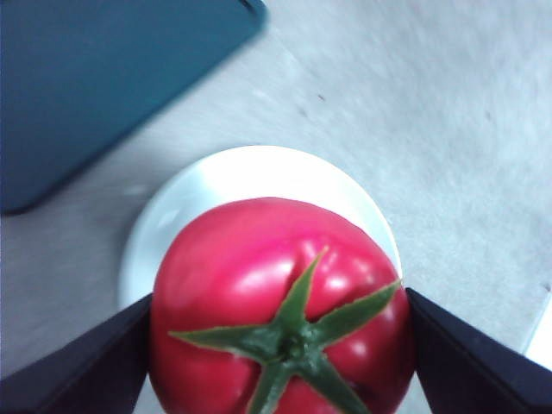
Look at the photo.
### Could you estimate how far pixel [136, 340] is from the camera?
0.103 m

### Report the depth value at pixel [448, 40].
0.401 m

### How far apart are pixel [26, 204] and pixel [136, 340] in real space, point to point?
0.206 m

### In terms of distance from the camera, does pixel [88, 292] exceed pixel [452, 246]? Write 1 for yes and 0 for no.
0

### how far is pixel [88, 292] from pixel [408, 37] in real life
0.362 m

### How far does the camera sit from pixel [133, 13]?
0.327 m

